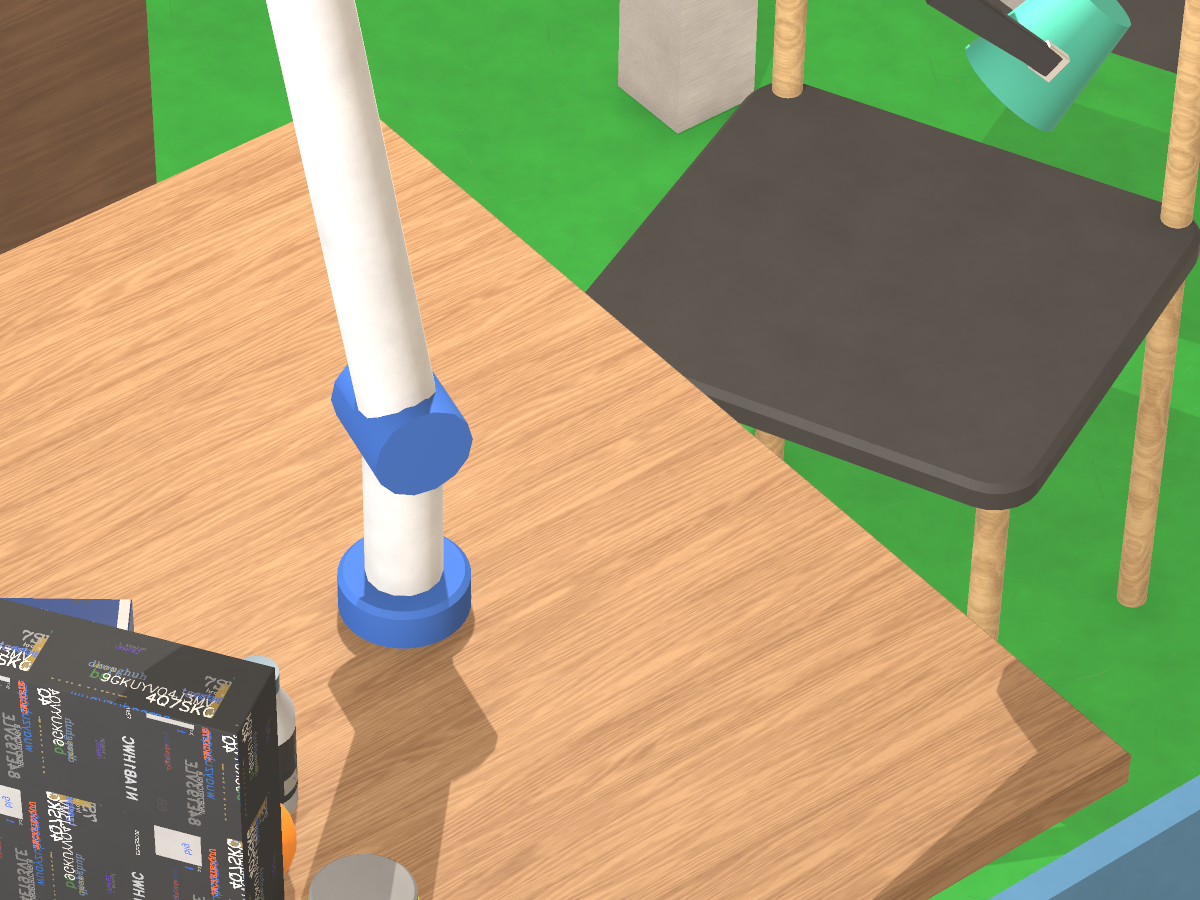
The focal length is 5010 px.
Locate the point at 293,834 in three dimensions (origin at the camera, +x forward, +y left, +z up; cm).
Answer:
(320.9, 19.7, -24.7)

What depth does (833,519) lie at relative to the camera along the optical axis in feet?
11.47

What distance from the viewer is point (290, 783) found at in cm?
326.0

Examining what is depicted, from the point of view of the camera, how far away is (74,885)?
306.1 centimetres

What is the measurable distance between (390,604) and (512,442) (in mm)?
221

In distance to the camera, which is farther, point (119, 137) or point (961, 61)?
point (961, 61)

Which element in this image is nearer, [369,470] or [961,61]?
[369,470]

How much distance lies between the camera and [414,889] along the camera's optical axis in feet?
10.13

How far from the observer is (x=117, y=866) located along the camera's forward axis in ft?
9.96

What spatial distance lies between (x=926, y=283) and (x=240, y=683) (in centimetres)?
147.2

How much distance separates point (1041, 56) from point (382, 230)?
0.47m

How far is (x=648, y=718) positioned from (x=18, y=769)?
1.681ft

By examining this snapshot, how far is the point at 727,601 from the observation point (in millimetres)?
3434

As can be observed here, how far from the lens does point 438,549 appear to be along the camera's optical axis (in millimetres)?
3374

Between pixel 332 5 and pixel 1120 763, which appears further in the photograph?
pixel 1120 763

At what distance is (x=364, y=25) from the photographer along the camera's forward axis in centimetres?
532.7

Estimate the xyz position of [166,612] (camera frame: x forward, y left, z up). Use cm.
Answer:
(341.8, 29.6, -11.1)

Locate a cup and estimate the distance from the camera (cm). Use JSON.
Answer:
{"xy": [1068, 32], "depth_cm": 331.5}
